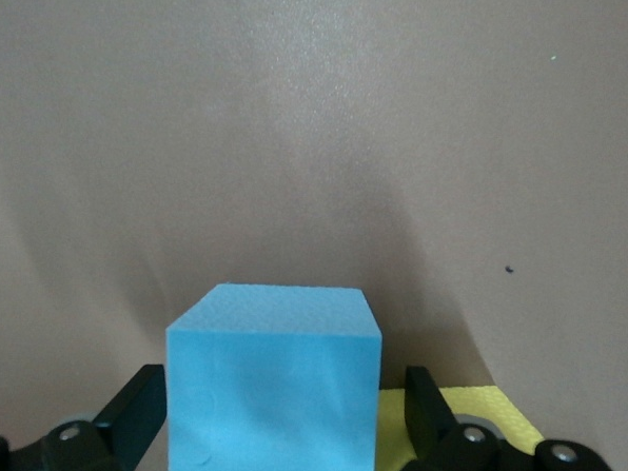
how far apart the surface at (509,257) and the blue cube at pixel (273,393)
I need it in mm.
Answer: 113
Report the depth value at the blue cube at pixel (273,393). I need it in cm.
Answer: 11.2
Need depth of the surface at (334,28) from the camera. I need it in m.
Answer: 0.159
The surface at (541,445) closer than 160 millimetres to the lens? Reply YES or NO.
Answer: YES
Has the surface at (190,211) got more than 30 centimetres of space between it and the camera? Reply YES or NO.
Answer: NO
